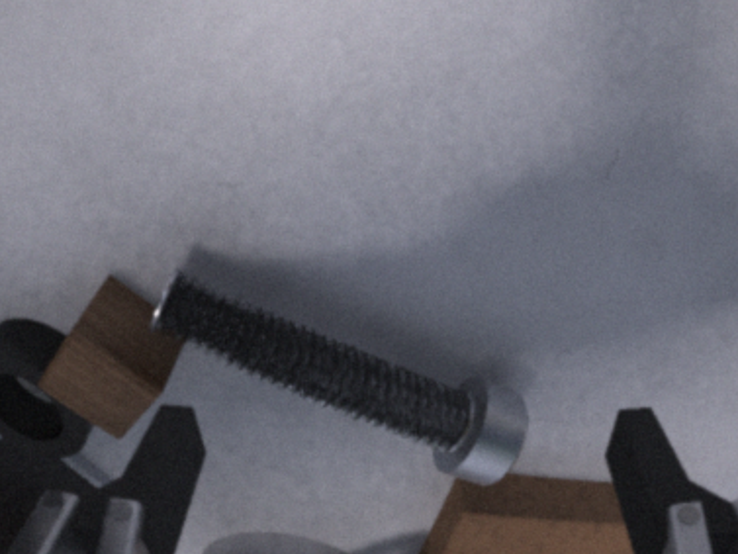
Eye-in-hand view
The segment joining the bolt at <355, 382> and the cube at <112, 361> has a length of 6.7 cm.
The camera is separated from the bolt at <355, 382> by 17.0 cm.
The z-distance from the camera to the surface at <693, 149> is 14.7 cm.
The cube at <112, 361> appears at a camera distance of 16.0 cm.
